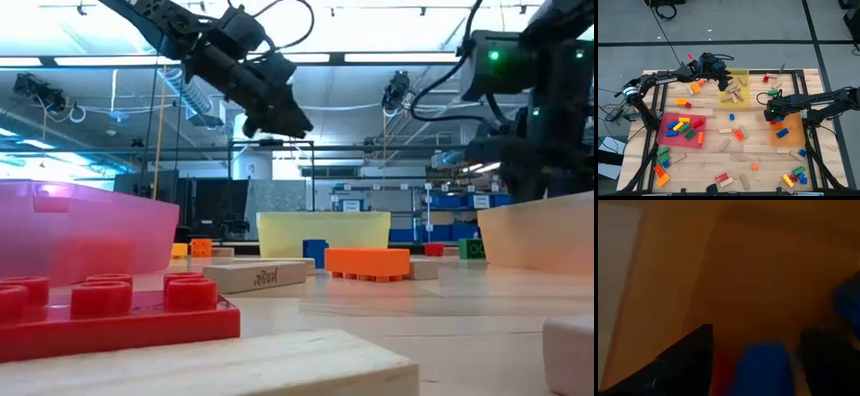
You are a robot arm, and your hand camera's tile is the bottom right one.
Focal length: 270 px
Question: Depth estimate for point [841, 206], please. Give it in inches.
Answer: 5.3 in, roughly.

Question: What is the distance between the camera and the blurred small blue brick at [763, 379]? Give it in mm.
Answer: I'd estimate 106 mm.

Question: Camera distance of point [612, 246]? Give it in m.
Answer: Maybe 0.148 m.

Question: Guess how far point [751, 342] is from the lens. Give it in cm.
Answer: I'd say 15.0 cm.

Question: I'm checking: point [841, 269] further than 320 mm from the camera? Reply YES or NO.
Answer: NO.

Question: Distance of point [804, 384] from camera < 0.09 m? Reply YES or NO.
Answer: NO.

